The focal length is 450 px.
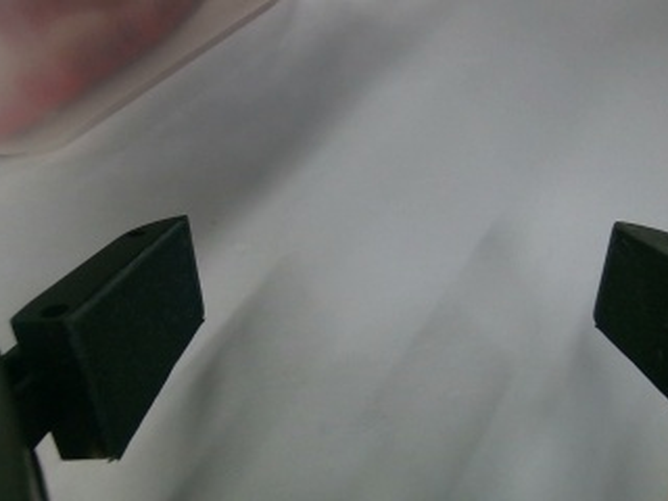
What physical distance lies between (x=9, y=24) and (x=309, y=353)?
0.341ft

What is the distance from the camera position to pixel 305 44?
0.534ft

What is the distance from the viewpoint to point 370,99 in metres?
0.15

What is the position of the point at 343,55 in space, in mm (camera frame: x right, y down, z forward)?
(4, -69, 160)

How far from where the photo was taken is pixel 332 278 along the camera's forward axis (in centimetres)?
12.4

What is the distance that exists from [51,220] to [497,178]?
0.13 meters

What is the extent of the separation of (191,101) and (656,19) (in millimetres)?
181

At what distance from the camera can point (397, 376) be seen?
4.43 inches

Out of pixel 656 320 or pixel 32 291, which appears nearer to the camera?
pixel 656 320

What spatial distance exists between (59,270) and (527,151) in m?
0.14

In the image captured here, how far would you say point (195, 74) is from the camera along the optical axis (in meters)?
0.16

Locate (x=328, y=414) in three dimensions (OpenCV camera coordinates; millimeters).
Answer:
(-1, 39, 109)

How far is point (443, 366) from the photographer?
0.11 meters

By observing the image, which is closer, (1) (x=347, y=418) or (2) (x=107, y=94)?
(1) (x=347, y=418)

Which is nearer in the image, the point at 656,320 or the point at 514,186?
the point at 656,320

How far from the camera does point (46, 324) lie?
0.06 metres

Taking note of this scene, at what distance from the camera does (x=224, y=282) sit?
12.4 centimetres

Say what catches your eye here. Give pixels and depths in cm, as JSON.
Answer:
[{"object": "bin", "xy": [28, 63], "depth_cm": 11.9}]
